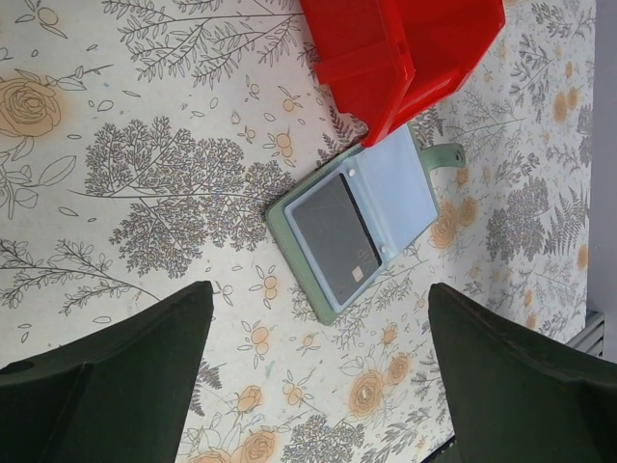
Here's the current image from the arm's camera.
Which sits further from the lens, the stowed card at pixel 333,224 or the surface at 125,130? the stowed card at pixel 333,224
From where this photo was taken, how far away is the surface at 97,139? 216 mm
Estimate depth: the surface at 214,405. 268 mm
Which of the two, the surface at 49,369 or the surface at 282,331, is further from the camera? the surface at 282,331
